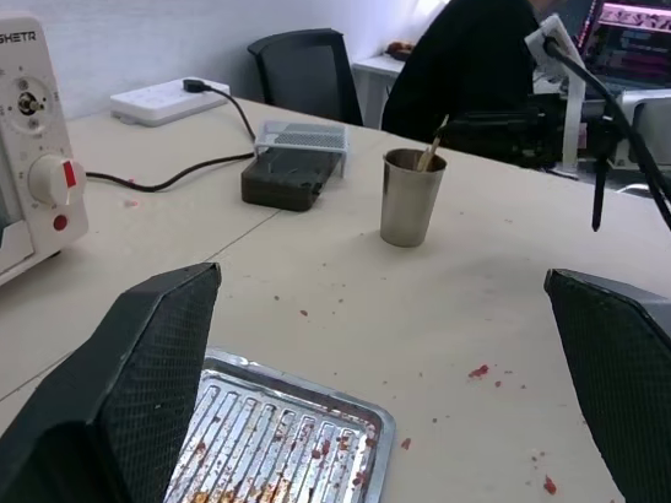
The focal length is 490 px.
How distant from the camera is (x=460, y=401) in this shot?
31.7 centimetres

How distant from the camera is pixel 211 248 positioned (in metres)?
0.449

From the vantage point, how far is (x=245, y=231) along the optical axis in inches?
18.97

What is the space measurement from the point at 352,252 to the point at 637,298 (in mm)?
396

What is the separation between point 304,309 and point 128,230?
0.200 metres

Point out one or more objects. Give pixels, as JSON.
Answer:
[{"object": "person", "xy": [486, 57]}]

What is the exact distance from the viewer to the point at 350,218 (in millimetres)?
528

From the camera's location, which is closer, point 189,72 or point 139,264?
point 139,264

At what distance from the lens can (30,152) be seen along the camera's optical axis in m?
0.338

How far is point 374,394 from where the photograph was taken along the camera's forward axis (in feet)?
1.035

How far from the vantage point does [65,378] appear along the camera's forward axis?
0.204 ft

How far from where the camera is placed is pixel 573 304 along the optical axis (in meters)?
0.090

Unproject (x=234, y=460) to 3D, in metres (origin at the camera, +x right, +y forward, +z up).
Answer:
(-0.055, 0.263, -0.114)

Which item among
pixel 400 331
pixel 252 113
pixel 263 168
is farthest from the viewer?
pixel 252 113

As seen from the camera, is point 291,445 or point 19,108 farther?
point 19,108

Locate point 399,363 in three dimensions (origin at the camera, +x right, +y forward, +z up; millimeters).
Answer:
(44, 342, -79)

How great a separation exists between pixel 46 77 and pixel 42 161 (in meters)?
0.058

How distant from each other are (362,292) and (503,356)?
124 millimetres
